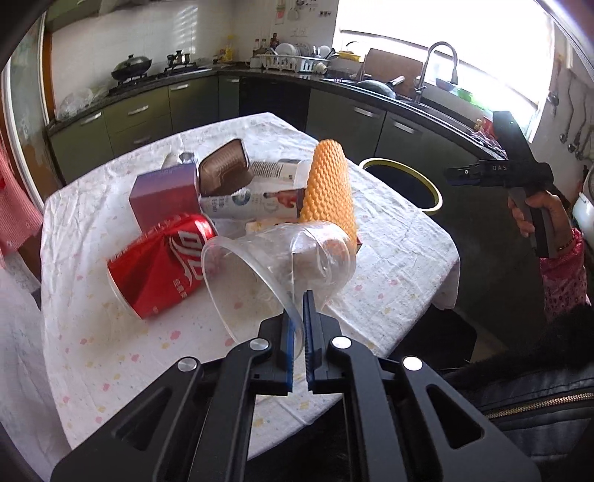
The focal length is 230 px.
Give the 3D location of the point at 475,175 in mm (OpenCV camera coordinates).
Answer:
(251, -96, 234)

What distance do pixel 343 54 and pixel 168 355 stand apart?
5.785 ft

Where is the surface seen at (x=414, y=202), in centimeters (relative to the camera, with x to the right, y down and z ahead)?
(34.6, -12.2, 59.1)

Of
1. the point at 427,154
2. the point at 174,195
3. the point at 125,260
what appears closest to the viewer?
the point at 125,260

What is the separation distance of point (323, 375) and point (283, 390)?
0.048 feet

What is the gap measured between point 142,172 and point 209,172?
22.5 centimetres

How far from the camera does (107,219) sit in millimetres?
270

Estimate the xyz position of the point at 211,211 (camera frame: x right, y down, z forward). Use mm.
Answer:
(-93, -37, 241)

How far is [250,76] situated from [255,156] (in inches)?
44.51

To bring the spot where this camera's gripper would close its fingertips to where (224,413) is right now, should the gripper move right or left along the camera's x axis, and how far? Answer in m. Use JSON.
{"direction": "left", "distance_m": 0.018}

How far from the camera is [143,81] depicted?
104.7 cm

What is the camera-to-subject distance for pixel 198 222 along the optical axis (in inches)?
7.59

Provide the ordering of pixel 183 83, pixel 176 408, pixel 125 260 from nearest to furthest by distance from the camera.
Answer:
pixel 176 408
pixel 125 260
pixel 183 83

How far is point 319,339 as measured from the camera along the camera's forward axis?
8.4 centimetres

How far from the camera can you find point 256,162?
28.3 centimetres

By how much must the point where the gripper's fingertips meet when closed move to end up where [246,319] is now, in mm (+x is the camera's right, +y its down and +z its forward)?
(-34, 19, 25)

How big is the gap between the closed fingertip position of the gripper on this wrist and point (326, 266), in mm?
33

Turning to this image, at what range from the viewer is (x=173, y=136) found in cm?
42.4

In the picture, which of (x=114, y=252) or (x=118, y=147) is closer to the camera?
(x=114, y=252)

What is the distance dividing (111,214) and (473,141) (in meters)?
1.065

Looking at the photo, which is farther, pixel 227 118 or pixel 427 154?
pixel 227 118

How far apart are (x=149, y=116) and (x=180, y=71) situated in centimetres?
47.4

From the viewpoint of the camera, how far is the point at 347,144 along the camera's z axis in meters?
0.979

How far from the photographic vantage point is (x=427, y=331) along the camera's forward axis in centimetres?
90.8

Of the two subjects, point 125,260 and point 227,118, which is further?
point 227,118

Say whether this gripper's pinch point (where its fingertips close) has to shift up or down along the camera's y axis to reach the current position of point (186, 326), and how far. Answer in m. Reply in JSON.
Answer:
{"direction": "down", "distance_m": 0.044}

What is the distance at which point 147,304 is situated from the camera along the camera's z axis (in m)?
0.165
